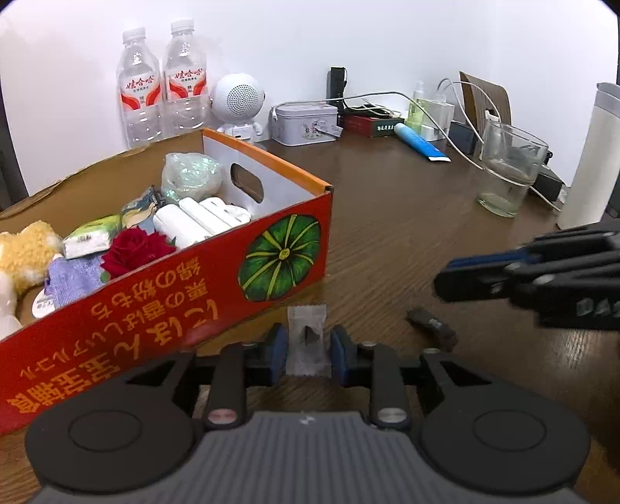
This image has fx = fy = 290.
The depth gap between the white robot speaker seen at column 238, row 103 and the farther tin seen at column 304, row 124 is 0.08 meters.
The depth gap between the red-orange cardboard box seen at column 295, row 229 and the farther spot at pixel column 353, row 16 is 0.27 meters.
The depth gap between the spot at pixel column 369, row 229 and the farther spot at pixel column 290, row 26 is 0.12 meters.
